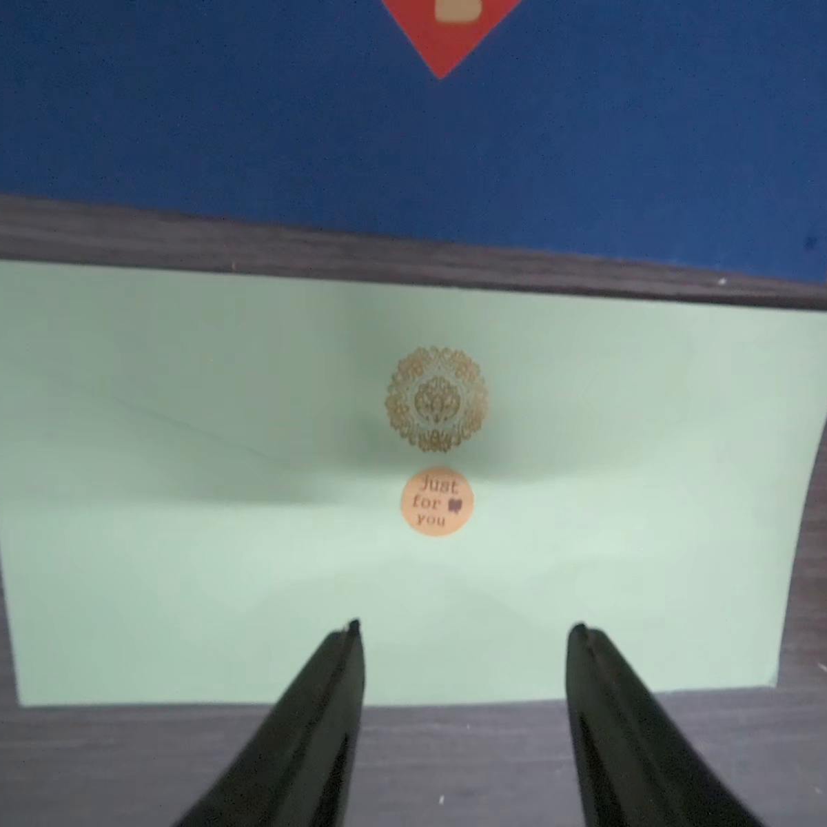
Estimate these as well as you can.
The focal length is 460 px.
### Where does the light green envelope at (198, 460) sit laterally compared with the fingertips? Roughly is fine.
6 centimetres left

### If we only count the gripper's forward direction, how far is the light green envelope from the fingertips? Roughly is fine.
4 centimetres

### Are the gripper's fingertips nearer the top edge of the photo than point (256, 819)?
Yes

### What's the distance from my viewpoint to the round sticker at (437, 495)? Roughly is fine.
13 centimetres

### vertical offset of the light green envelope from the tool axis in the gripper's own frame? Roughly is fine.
2 centimetres up

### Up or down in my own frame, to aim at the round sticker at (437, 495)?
Up

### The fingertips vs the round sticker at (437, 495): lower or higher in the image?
Lower

